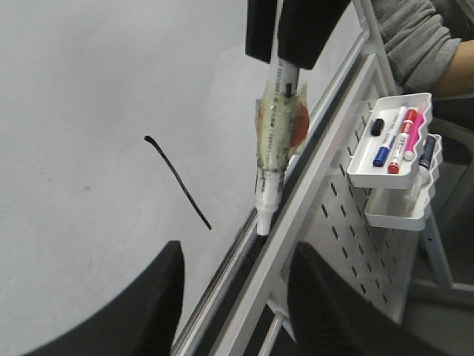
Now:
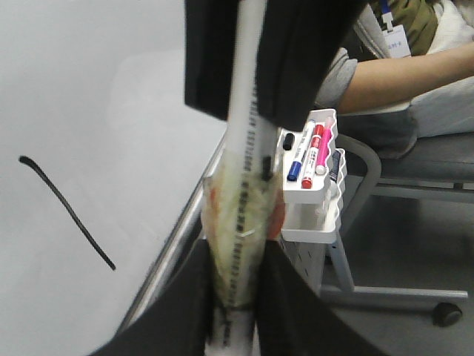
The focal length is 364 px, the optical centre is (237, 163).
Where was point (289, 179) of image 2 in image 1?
[375, 164]
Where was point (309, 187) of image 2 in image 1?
[396, 172]
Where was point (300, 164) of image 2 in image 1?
[387, 149]
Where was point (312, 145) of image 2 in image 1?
[402, 131]
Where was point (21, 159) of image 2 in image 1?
[145, 138]
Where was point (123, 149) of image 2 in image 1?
[218, 132]
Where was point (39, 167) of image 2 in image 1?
[158, 145]
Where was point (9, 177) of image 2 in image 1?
[138, 152]
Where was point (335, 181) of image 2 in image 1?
[428, 168]
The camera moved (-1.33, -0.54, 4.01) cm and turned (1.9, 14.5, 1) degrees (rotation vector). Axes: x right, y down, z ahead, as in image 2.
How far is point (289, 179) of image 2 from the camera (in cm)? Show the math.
Match in image 1: (375, 164)
Lens distortion: small
Corrected for the turn = (375, 164) rotated by (-1.9, -14.5, -1) degrees = (277, 174)
Shift in x = 277 − 289 = -12 px
Pixels from centre = 277 − 237 = 40 px
Depth = (focal length × move right − pixels from centre × move ahead) / shift = (364 × (-1.33) − 40 × 4.01) / (-12) = (-484.12 − 160.4) / (-12) = -644.52 / (-12) = 53.7 cm
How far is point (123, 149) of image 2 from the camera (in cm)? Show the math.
Match in image 1: (218, 132)
Lens distortion: small
Corrected for the turn = (218, 132) rotated by (-1.9, -14.5, -1) degrees = (122, 144)
Shift in y = 144 − 149 = -5 px, too small to triangulate
Estimated depth ≈ 26.5 cm
